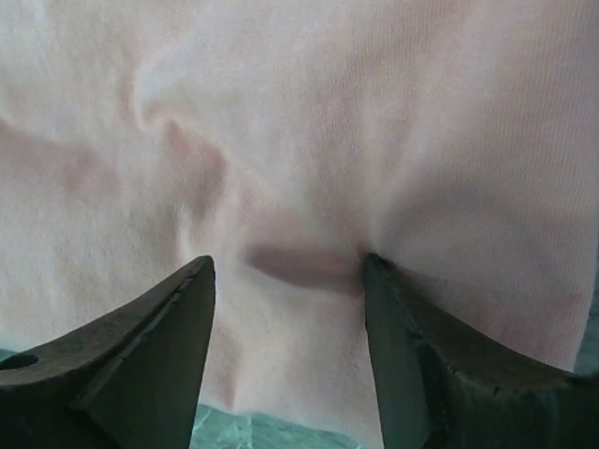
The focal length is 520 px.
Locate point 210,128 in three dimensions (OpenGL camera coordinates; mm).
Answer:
(-26, 28, -152)

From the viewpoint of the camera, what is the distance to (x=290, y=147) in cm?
13.7

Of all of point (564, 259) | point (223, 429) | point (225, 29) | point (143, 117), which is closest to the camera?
point (564, 259)

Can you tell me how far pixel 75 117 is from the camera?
0.576ft

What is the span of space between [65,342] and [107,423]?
0.070ft

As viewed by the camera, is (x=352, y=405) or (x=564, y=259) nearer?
(x=564, y=259)

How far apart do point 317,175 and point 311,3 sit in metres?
0.043

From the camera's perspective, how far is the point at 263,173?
14.8cm

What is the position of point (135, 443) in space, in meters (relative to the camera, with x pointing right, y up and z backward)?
(-0.027, -0.036, -0.086)

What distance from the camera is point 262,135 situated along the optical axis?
0.141m

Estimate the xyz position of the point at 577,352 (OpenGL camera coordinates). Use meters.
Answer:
(0.069, -0.032, -0.128)

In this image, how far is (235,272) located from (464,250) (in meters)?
0.070

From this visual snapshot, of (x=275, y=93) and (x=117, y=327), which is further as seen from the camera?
(x=275, y=93)

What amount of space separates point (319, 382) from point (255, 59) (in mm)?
96

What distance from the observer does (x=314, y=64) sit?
0.126 meters

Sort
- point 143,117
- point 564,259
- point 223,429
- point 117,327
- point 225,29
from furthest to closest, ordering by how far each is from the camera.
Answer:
point 223,429
point 143,117
point 225,29
point 564,259
point 117,327

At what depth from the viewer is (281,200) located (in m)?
0.147

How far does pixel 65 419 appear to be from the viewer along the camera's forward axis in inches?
2.43

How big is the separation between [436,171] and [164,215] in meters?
0.089

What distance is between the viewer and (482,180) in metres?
0.116

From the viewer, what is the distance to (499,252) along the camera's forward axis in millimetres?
122

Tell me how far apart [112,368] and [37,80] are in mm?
138

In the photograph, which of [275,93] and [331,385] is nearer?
[275,93]
